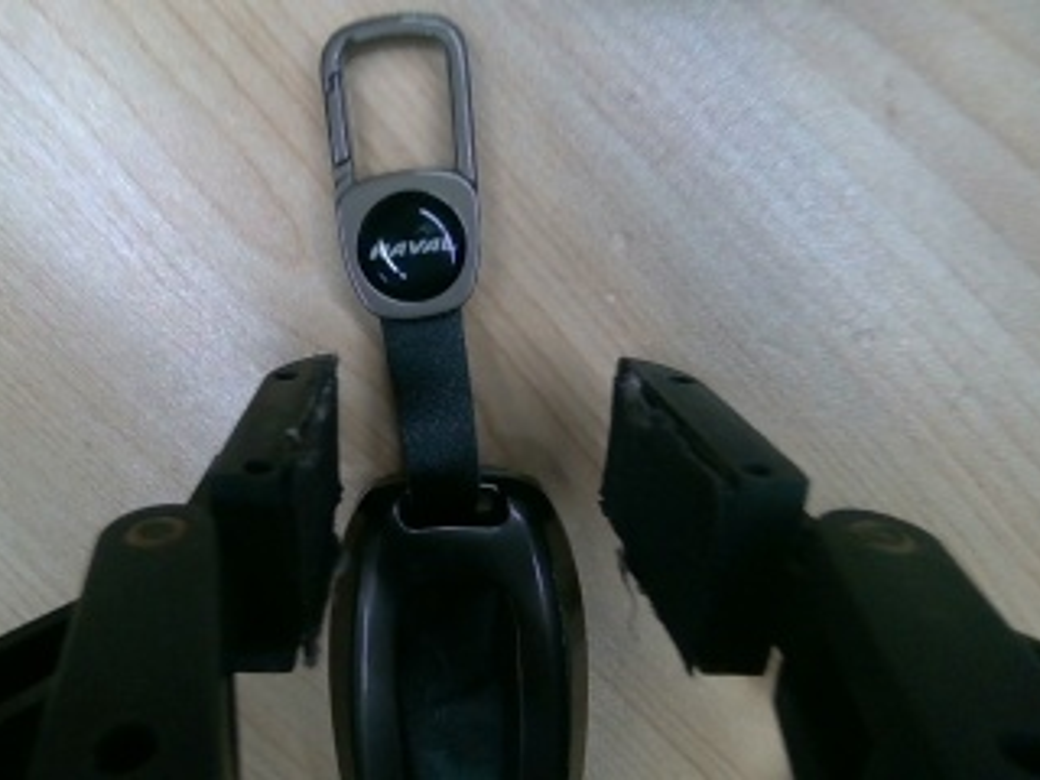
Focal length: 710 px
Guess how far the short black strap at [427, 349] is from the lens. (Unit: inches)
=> It's about 3.5 inches away.
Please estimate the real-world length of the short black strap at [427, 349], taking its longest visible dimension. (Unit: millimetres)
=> 26 millimetres.
